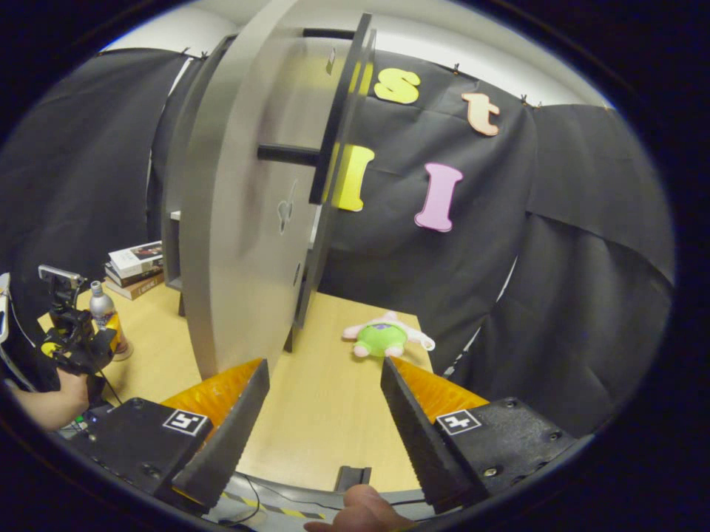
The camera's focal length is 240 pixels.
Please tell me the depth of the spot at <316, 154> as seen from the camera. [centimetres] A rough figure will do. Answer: 9
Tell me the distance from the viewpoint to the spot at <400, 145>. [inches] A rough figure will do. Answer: 32
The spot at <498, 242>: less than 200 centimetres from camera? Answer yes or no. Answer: yes
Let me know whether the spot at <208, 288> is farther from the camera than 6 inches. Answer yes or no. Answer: no
